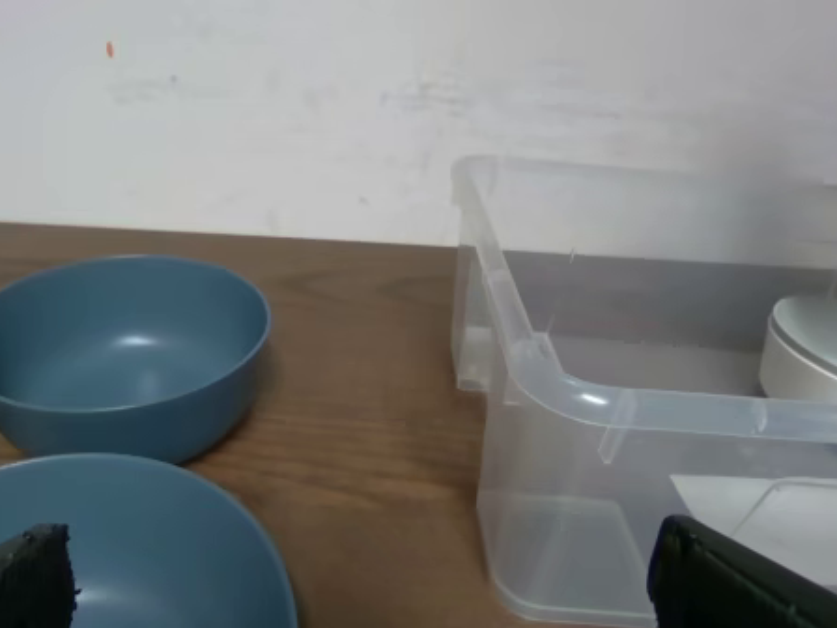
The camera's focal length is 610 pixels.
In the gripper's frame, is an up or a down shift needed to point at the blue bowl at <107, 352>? Move down.
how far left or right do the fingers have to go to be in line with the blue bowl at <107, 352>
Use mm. Should be 161mm left.
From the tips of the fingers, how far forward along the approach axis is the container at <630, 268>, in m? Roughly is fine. Roughly 0.35m ahead of the tips.
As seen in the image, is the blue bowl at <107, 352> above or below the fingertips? In the image, the blue bowl at <107, 352> is above the fingertips.
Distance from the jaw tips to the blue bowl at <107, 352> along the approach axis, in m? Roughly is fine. 0.28m more.
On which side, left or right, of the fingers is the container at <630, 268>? For the container at <630, 268>, it's right.
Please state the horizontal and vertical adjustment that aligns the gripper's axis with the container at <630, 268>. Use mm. Go 204mm right and 76mm down.
